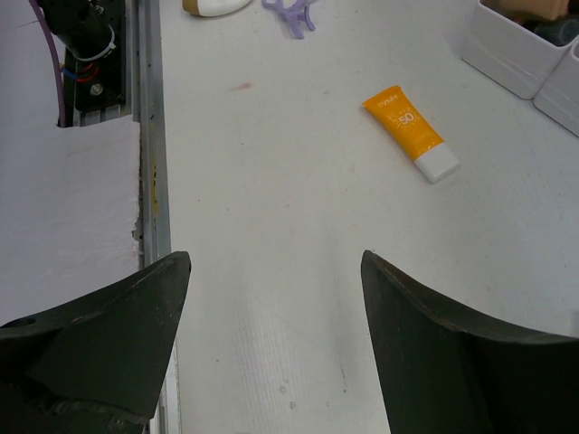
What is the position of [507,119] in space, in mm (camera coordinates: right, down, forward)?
(223, -105, 360)

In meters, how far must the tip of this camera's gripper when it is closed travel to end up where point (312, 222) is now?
0.216

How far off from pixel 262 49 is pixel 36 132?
330 millimetres

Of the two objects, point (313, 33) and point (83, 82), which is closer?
point (313, 33)

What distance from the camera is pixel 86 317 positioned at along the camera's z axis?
0.079 meters

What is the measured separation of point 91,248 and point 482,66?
474 millimetres

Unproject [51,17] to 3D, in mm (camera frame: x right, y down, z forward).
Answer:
(-282, -242, 415)

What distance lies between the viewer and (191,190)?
15.88 inches

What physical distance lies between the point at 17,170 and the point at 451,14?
1.914 ft

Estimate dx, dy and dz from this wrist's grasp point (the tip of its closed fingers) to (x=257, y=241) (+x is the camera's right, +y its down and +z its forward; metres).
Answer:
(-0.027, 0.004, 0.218)

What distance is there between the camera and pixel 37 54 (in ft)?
1.757

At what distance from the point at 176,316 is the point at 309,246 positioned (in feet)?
0.756

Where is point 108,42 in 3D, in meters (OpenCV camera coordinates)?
(-0.248, -0.245, 0.477)

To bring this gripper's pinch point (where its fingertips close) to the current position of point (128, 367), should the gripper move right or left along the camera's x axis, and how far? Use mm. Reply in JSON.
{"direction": "left", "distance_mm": 37}

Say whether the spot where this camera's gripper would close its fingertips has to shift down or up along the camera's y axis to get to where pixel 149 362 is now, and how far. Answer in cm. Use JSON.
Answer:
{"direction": "down", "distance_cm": 2.7}

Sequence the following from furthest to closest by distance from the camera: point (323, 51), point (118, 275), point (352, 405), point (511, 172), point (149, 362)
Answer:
point (323, 51)
point (118, 275)
point (511, 172)
point (352, 405)
point (149, 362)

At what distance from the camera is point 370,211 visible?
0.356 metres

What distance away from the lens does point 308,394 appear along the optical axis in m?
0.312

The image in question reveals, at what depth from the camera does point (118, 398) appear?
0.089 m

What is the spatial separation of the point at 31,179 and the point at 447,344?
0.538 meters

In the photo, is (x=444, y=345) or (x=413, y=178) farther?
(x=413, y=178)

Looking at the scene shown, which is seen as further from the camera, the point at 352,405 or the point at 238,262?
the point at 238,262

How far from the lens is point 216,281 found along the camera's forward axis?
1.188ft

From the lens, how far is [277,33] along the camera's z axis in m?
0.455

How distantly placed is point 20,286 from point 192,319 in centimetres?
22.1

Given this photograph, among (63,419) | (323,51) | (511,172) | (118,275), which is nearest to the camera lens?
(63,419)

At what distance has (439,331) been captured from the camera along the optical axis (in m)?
0.075
